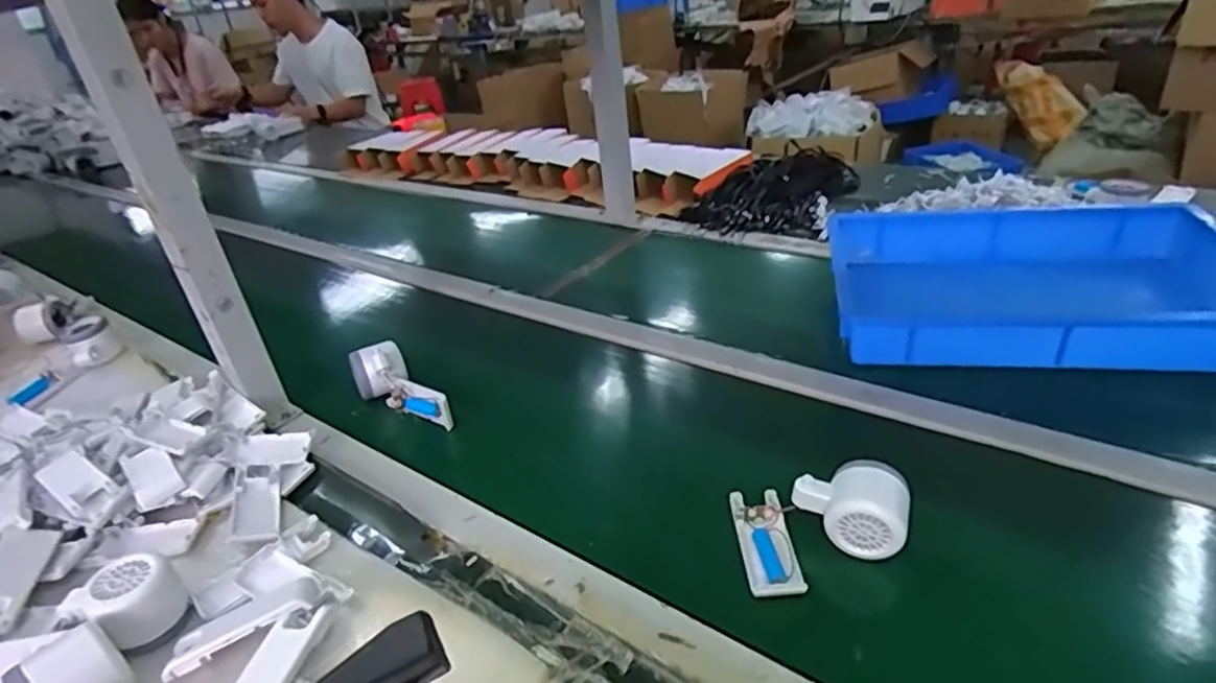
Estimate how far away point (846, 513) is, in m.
0.486
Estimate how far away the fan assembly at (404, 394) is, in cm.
75.2
